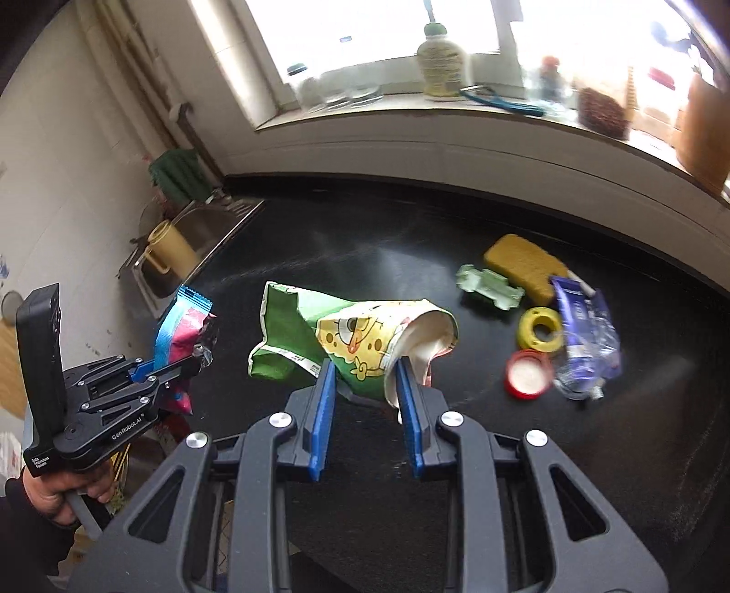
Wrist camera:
So how far away from us is the spot at pixel (195, 217) in this picture?

0.746 meters.

What depth would a depth sensor at the camera report for the spot at pixel (209, 110)?

0.532 meters.

The spot at pixel (209, 110) to the spot at pixel (466, 265), how far?

0.741 meters.

Estimate depth: the spot at pixel (355, 431).

0.255 meters.

I'm trying to tell which is farther from the camera, the spot at pixel (427, 115) or the spot at pixel (161, 277).

The spot at pixel (161, 277).

which of the spot at pixel (362, 189) and the spot at pixel (466, 265) does the camera see from farther away

The spot at pixel (362, 189).

